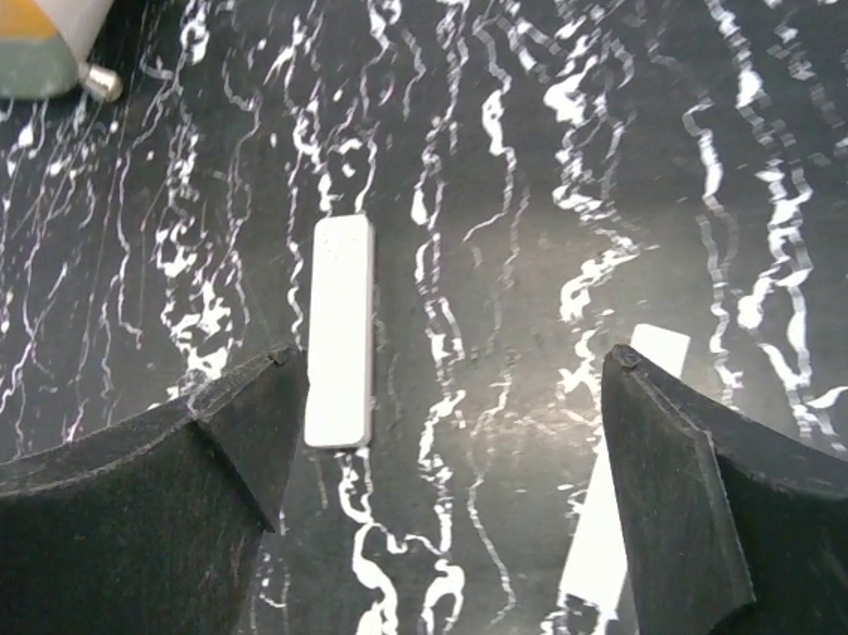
Estimate the camera's range to the white remote control at pixel (338, 351).
15.8 inches
Could you work out how far sideways the hand has to go to line up with the white remote control at pixel (338, 351)?
left by 3.1 inches
